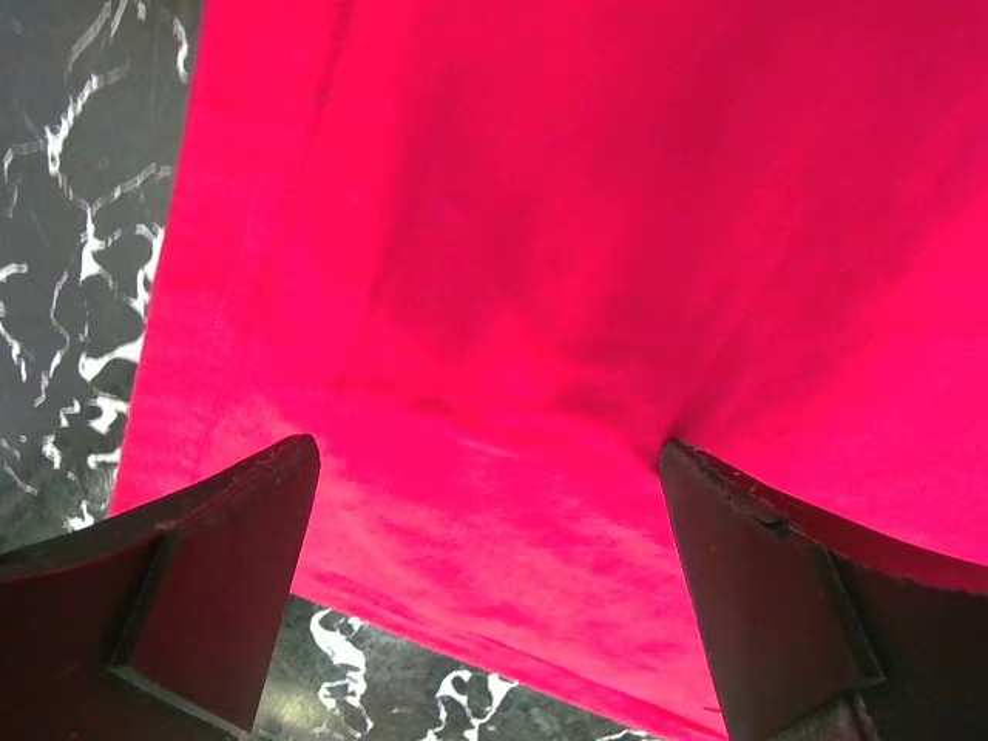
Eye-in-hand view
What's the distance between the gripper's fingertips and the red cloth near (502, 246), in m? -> 0.052
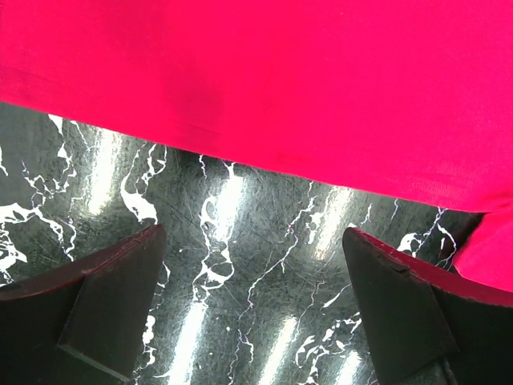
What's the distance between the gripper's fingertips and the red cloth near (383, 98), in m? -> 0.137
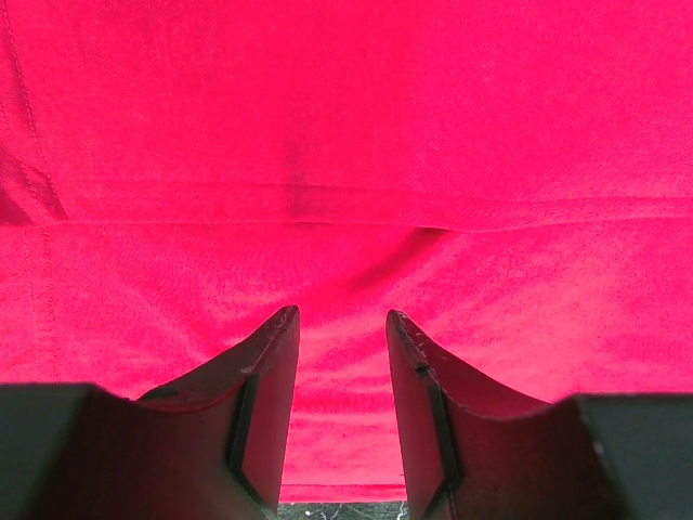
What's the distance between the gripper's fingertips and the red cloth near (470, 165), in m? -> 0.076
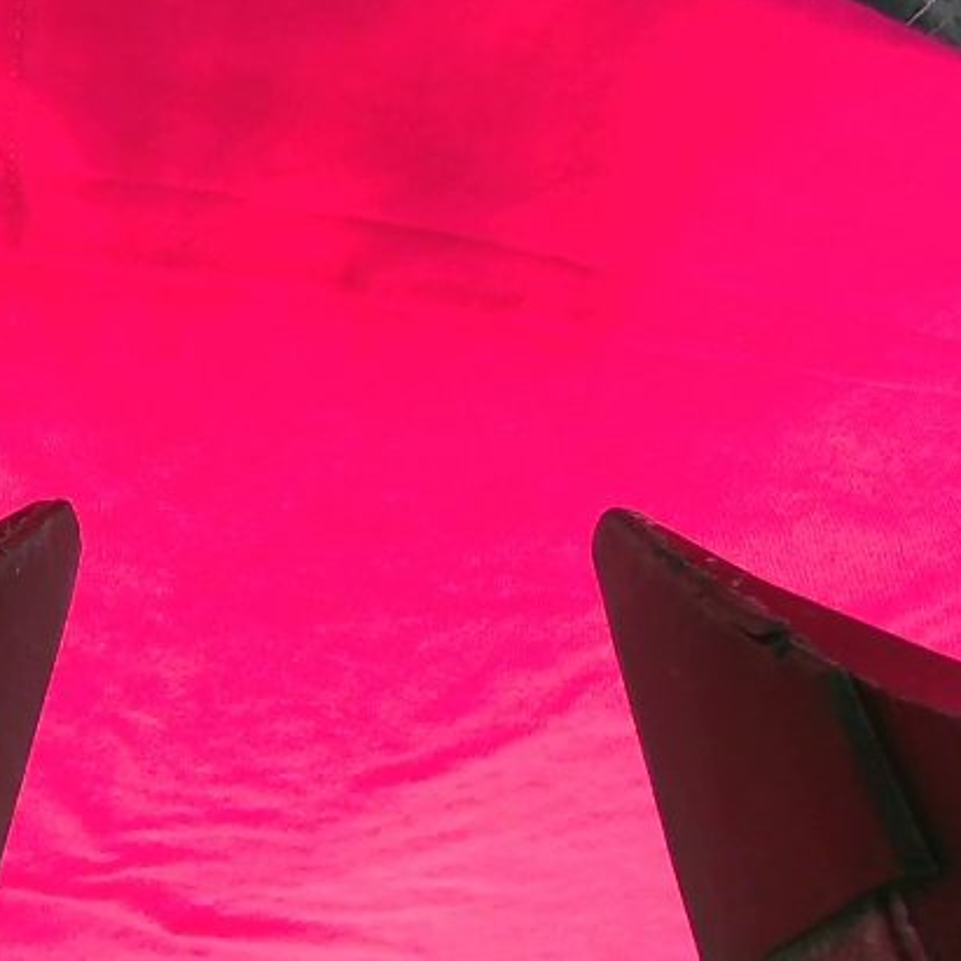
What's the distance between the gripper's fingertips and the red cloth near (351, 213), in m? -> 0.053
